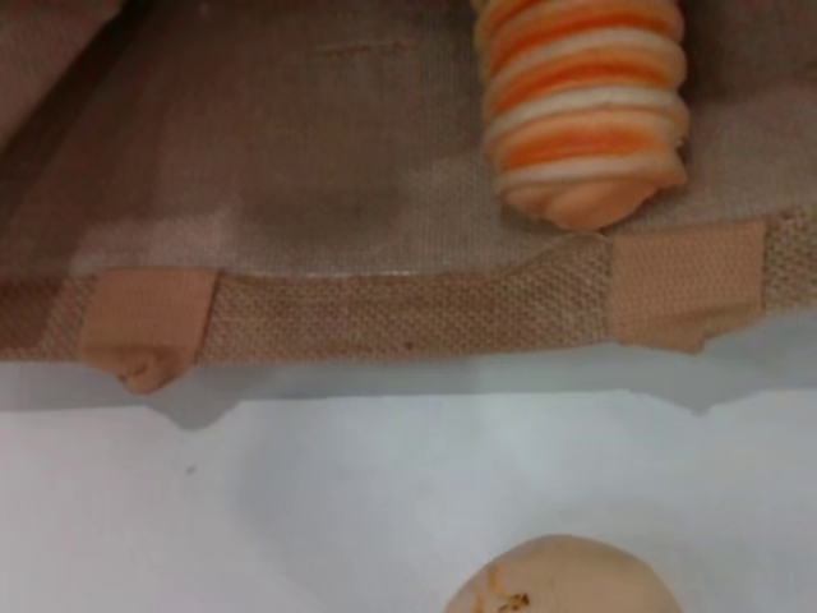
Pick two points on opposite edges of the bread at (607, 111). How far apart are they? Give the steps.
True size: about 5.8 cm
Edges: (483, 118), (685, 107)
Size in the image = sqrt((685 - 483)^2 + (118 - 107)^2) = 202 px
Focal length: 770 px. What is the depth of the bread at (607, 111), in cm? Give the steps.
Distance = focal length * true size / size in the image = 770 * 5.8 / 202 = 22.1 cm
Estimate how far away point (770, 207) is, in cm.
21.5
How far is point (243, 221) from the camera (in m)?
0.265
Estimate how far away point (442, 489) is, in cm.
23.3
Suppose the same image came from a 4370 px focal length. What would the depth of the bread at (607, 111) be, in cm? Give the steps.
Distance = focal length * true size / size in the image = 4370 * 5.8 / 202 = 125.5 cm
